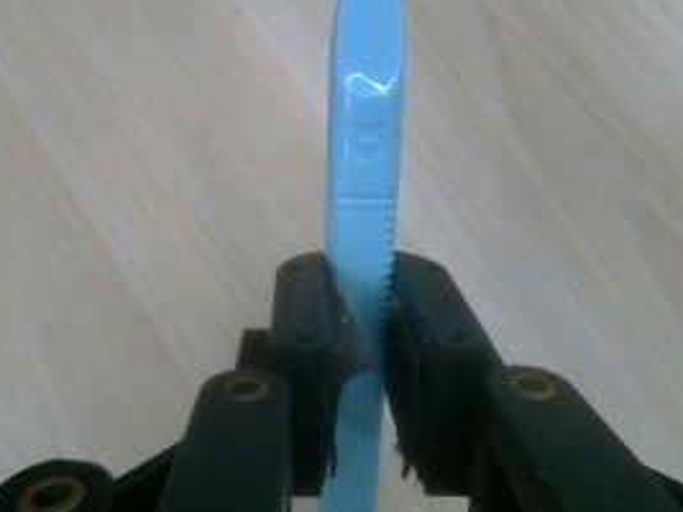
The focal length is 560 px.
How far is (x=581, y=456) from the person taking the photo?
0.06 m

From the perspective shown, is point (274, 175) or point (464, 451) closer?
point (464, 451)

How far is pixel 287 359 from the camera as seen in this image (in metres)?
0.07

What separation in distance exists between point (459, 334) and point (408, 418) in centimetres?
1.5

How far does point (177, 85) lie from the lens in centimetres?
18.5

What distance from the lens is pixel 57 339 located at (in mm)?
166

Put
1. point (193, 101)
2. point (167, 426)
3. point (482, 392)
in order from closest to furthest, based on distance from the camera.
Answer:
point (482, 392)
point (167, 426)
point (193, 101)

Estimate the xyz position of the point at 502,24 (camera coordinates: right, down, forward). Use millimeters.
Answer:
(56, -80, 197)

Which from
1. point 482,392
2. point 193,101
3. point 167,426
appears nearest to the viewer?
point 482,392

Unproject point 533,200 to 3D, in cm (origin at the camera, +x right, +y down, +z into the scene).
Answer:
(6.2, -1.8, 18.5)

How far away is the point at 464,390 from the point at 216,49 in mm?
157

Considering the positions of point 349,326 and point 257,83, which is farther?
point 257,83

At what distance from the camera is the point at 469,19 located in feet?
0.65

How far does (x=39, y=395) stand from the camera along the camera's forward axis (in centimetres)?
16.3

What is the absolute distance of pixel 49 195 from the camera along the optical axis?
0.17 metres

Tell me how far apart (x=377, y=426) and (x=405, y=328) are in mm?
23

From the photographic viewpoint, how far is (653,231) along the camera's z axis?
18.5cm

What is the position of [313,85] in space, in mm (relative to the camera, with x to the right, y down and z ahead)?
(-10, -57, 188)

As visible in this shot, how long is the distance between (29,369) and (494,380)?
0.489 ft

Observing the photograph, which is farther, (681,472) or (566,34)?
(566,34)

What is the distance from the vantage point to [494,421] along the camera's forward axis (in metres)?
0.07

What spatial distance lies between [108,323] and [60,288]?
2.0cm

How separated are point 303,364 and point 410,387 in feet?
0.05
